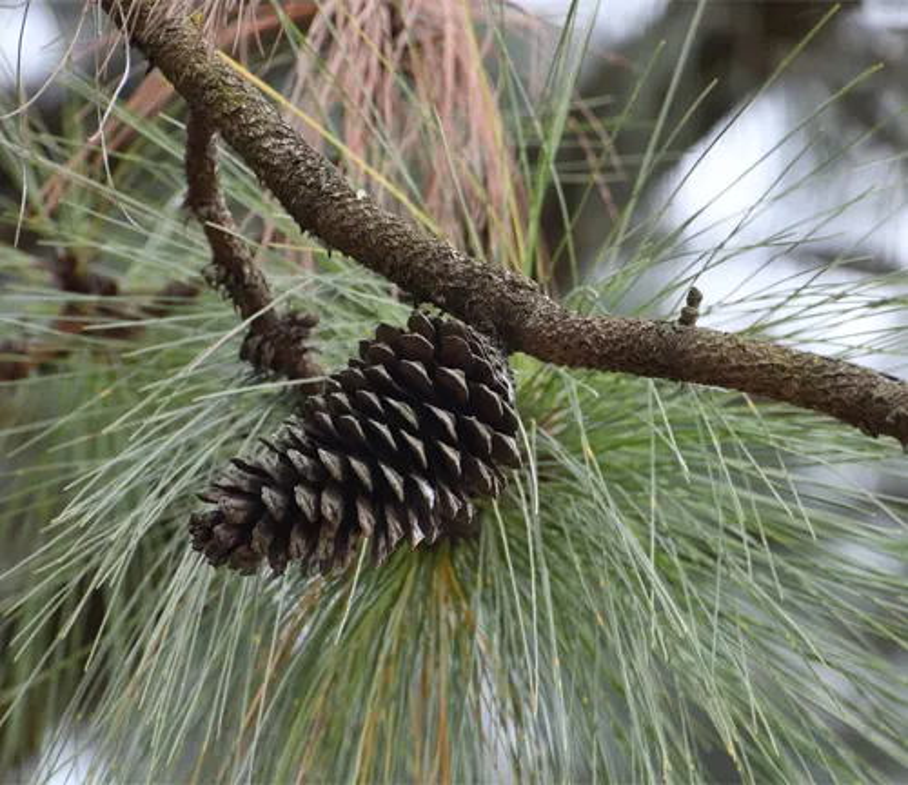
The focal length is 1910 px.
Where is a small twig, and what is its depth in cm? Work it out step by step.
Position in the image: (244, 271)
Endpoints: (189, 115), (305, 391)
Apparent size = √((305 - 189)² + (391 - 115)²) = 299 px
Physical size ≈ 7.7 cm
Depth = focal length × physical size / apparent size = 1910 × 7.7 / 299 = 49.2 cm
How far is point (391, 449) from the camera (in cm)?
42.5
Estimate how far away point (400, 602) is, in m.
0.51
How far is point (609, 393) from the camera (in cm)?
52.4
